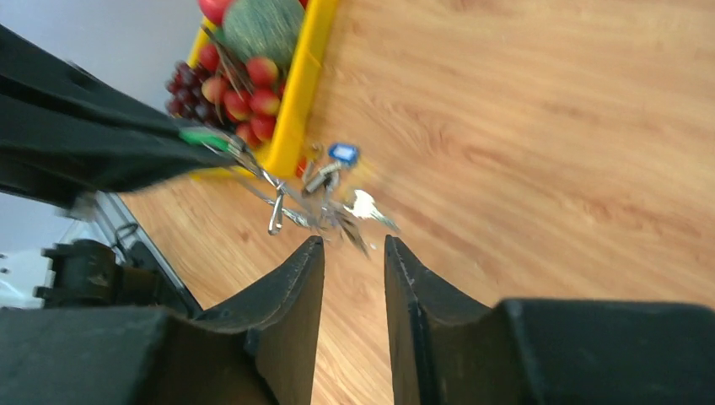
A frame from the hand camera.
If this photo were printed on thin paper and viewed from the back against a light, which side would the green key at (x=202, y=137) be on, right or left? right
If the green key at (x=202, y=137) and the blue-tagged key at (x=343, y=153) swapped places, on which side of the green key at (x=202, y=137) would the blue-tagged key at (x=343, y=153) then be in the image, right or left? left
